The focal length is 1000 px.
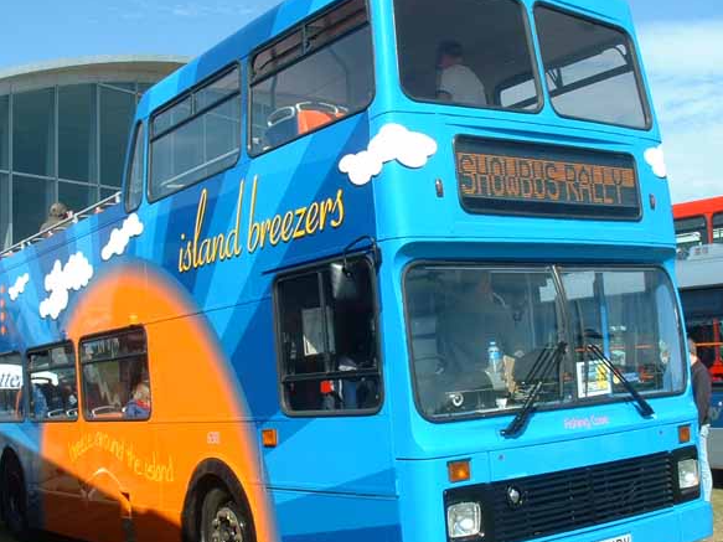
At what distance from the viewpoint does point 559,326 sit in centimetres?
637

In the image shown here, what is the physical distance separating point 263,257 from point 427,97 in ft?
5.50

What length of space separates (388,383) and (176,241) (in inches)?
123

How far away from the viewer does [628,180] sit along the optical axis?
6967 millimetres

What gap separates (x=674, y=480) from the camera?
677cm

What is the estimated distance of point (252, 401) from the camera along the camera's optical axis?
23.3ft

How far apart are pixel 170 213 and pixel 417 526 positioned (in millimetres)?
3911

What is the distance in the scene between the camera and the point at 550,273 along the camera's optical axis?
643cm

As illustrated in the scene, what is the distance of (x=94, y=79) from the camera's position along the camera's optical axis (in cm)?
3411

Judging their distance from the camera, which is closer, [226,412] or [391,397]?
[391,397]

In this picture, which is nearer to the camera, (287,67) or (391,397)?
(391,397)

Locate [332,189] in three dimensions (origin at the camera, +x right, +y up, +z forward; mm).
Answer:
(-180, 516, 6319)

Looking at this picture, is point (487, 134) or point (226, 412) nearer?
point (487, 134)

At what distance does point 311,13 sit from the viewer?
22.0ft

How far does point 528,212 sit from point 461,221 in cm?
55

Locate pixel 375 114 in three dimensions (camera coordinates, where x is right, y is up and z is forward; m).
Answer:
(0.08, 0.94, 6.03)

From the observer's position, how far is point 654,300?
7062 mm

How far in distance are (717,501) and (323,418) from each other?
21.3 ft

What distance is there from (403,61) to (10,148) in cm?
2857

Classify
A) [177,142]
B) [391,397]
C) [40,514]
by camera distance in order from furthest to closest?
1. [40,514]
2. [177,142]
3. [391,397]

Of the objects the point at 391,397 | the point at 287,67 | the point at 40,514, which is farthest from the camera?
the point at 40,514

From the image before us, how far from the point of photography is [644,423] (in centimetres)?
663

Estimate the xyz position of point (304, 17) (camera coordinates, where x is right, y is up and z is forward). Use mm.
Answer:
(-386, 1708, 6771)
